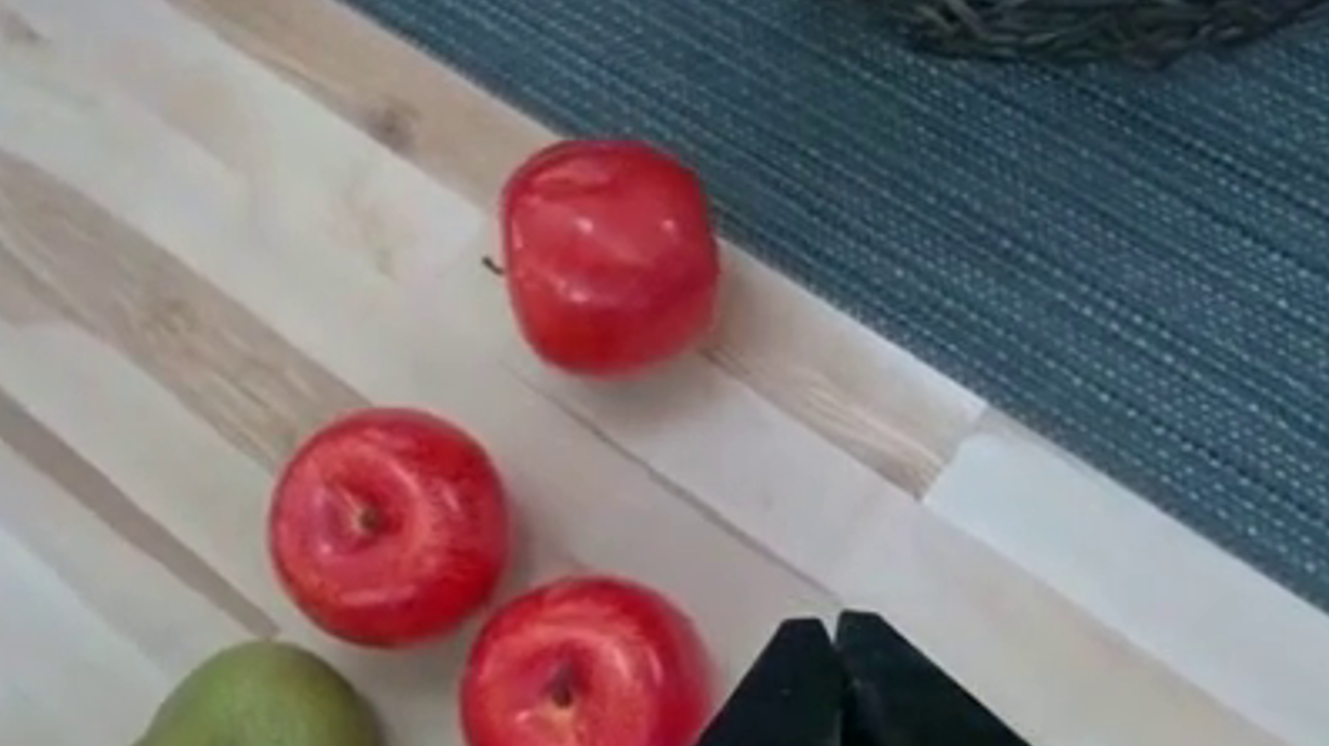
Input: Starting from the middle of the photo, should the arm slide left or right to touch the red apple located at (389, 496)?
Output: left
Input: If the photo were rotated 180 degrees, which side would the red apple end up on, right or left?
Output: right
